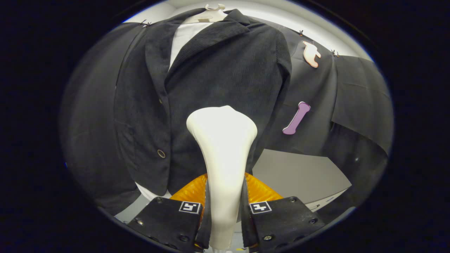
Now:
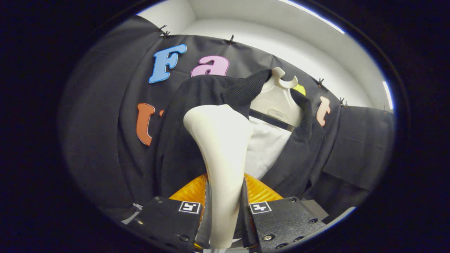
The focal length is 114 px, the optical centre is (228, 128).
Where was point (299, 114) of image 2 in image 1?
[226, 16]
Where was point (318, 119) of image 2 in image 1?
[307, 59]
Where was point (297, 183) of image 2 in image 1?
[242, 56]
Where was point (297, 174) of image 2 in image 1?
[233, 44]
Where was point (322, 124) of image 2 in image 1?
[314, 65]
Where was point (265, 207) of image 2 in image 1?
on the gripper
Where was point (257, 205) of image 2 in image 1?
on the gripper
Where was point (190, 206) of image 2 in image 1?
on the gripper
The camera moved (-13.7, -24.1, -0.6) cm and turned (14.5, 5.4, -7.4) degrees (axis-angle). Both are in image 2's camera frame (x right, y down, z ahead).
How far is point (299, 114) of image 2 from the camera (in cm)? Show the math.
Same point in image 1: (226, 16)
Lens distortion: too large to triangulate
Depth by eye ≈ 21.0 cm
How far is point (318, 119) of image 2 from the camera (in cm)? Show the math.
Same point in image 1: (307, 59)
Lens distortion: too large to triangulate
Depth by eye ≈ 66.1 cm
